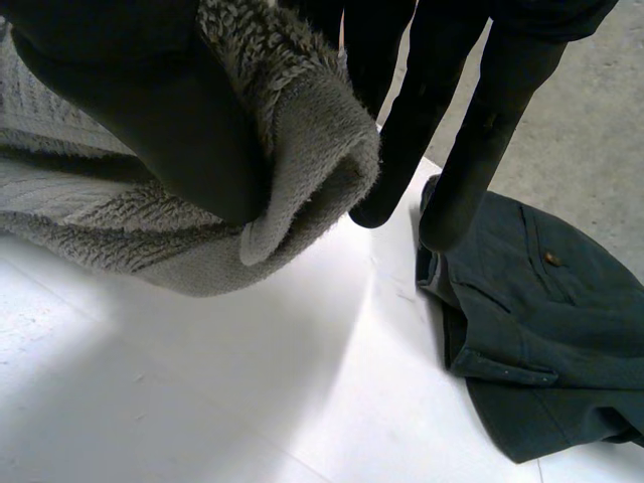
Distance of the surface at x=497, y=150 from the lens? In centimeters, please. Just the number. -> 11.8
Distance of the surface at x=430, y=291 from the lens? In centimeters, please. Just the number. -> 30.3
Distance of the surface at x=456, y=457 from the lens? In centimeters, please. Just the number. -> 21.5
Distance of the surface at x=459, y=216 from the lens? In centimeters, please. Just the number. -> 12.0
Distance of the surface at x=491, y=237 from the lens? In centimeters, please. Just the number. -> 32.9
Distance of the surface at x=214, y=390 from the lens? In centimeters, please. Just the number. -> 17.3
